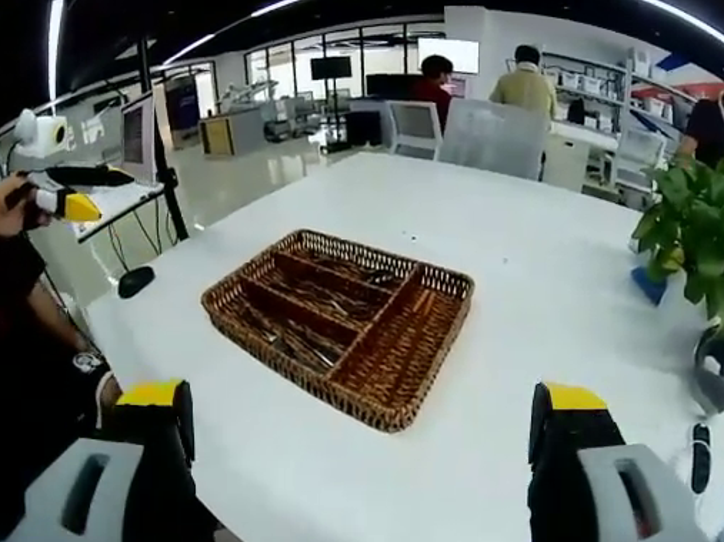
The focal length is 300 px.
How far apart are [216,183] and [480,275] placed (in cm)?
394.0

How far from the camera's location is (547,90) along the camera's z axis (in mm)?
1528

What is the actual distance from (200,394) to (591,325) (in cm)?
60.2

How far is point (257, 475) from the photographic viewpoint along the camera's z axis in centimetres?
25.8

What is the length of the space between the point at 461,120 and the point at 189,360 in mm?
1265

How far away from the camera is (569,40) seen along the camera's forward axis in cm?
268.8

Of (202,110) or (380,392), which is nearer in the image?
(380,392)

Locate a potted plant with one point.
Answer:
(713, 241)

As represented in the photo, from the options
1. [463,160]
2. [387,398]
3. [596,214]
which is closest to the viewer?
[387,398]

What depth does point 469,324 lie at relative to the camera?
1.398 ft

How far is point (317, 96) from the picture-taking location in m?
5.457

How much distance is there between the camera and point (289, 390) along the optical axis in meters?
0.353

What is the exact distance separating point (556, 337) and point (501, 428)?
182 millimetres

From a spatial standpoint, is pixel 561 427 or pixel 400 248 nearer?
pixel 561 427

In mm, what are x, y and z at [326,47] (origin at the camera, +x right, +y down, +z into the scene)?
(-725, -4602, 4945)

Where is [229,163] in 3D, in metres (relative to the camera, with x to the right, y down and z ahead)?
(-2.174, -1.744, 4.362)

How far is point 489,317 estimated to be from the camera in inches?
17.06

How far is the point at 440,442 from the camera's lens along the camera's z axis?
0.286 m
